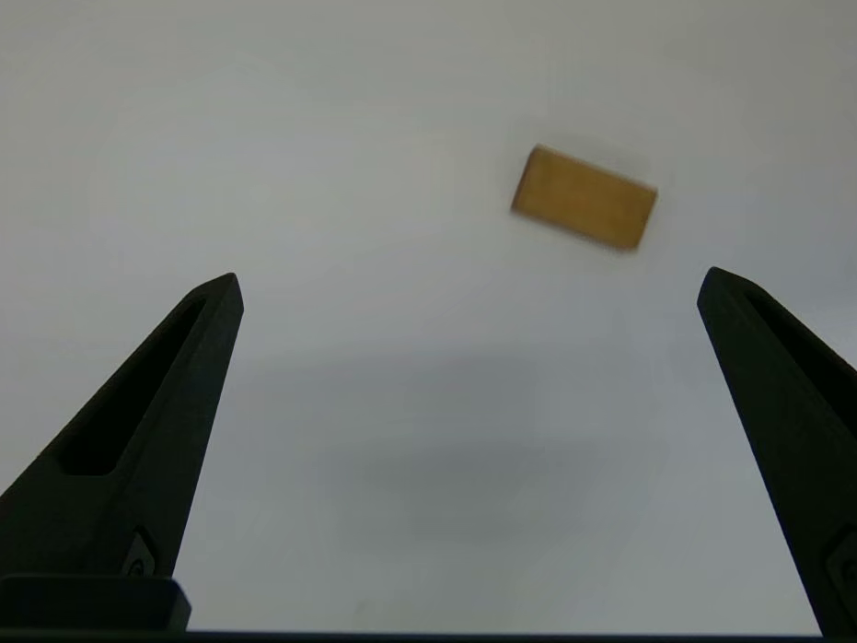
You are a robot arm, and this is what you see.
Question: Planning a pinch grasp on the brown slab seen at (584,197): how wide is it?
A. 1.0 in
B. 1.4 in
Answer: B.

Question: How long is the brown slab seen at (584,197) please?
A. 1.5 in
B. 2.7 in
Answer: B.

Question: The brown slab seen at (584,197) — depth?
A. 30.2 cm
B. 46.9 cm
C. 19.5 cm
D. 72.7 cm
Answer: A.

